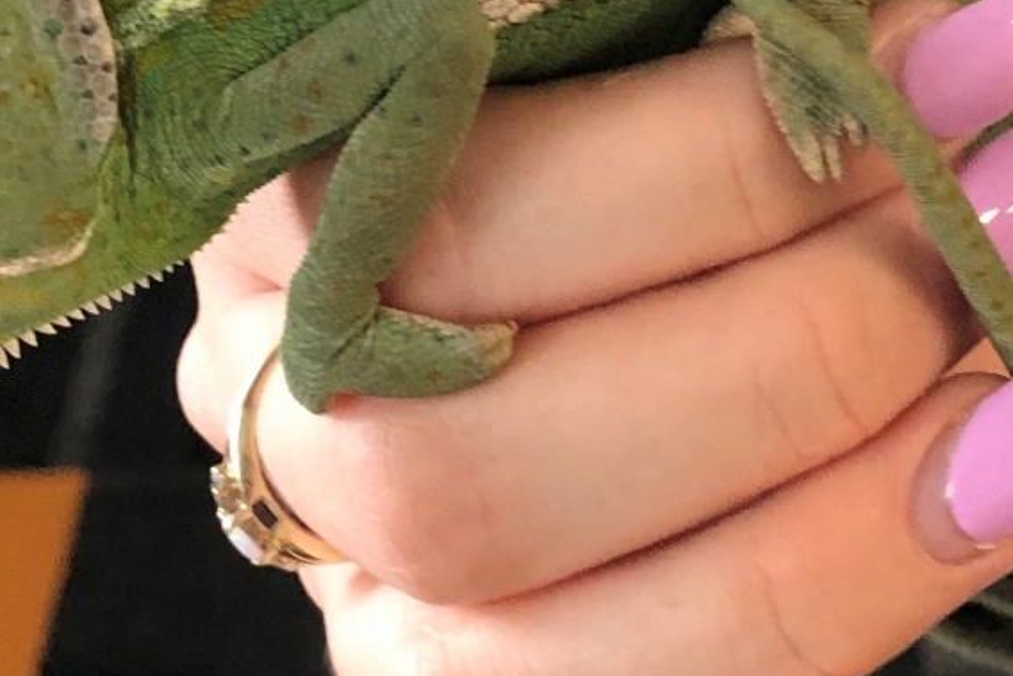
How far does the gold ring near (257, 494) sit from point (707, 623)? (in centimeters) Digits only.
4.1
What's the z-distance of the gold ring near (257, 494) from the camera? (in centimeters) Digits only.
20.4
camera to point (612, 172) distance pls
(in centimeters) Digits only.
18.2
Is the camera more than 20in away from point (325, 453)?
No.
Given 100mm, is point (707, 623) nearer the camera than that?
No.
